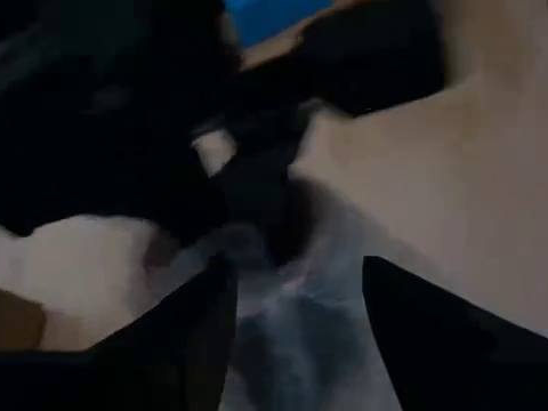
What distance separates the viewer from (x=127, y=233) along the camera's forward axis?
1.079 ft

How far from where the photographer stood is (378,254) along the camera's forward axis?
0.835 ft

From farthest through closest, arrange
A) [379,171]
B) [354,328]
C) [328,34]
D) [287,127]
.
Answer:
1. [379,171]
2. [354,328]
3. [287,127]
4. [328,34]

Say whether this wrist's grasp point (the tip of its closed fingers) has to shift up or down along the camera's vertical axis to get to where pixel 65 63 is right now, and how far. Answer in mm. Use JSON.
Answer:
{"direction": "up", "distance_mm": 54}

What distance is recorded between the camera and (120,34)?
0.085m

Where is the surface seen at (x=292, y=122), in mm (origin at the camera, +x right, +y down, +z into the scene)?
(7, -32, 145)

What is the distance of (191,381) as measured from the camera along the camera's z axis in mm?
62

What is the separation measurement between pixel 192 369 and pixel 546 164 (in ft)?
0.927

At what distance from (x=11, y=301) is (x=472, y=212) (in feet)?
1.103

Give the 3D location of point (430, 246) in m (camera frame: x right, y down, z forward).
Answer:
(0.104, 0.027, 0.247)

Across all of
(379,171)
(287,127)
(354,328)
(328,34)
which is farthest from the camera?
(379,171)

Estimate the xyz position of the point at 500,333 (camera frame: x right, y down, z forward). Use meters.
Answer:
(0.039, 0.022, 0.063)

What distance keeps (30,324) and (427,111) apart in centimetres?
36.2

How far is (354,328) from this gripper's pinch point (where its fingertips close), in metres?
0.142

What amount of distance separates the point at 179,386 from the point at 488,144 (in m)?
0.289

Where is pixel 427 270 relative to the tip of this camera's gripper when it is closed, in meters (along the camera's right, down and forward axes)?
(0.091, 0.021, 0.129)

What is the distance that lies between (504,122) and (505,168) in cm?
4.3

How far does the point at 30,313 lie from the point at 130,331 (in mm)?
284

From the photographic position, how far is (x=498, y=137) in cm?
27.7

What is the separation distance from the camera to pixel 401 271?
0.095 meters

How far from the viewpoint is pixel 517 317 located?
0.693 ft

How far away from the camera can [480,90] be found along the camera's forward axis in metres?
0.305

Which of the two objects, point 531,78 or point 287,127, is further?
point 531,78

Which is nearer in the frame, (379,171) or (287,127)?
(287,127)

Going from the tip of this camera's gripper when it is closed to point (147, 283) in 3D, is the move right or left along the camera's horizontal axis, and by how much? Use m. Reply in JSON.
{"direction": "left", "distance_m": 0.109}

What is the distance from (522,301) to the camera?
0.704 feet
